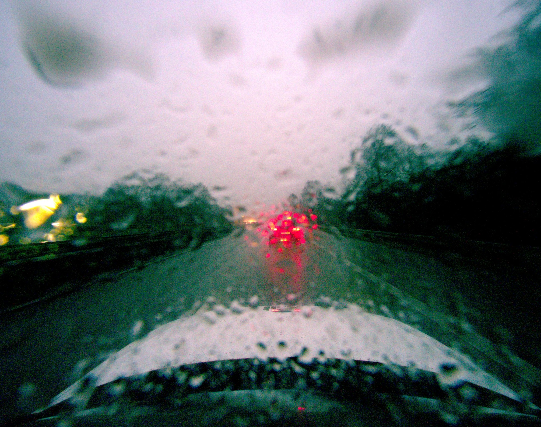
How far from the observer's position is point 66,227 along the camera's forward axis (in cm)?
757

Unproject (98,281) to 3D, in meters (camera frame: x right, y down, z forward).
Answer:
(-4.54, 1.80, 6.14)

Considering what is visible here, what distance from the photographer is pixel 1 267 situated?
22.2ft

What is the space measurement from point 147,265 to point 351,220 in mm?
38019

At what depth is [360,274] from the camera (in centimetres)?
644

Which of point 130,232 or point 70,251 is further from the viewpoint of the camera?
point 130,232

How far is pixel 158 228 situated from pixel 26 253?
7154 millimetres

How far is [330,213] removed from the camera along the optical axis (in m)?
46.9

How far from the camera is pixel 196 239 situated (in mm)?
17360

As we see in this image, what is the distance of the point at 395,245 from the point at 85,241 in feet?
47.1

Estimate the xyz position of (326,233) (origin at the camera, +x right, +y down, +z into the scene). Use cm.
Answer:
(1189, 410, 4673)

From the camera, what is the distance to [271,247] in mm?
11611

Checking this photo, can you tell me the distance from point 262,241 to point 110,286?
6.99 metres

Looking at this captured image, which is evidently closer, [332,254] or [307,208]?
[332,254]

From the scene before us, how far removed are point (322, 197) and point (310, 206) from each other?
3.06 metres

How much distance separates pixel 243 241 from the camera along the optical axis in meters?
47.8

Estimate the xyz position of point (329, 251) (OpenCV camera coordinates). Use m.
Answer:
(2.97, 1.84, 11.07)

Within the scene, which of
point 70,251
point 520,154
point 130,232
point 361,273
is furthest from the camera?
point 520,154

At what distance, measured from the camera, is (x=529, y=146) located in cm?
1737

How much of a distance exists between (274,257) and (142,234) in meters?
6.98

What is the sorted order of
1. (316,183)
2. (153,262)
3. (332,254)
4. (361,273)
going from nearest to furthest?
(361,273), (153,262), (332,254), (316,183)

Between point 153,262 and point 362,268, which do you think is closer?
point 362,268

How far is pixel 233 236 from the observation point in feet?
156
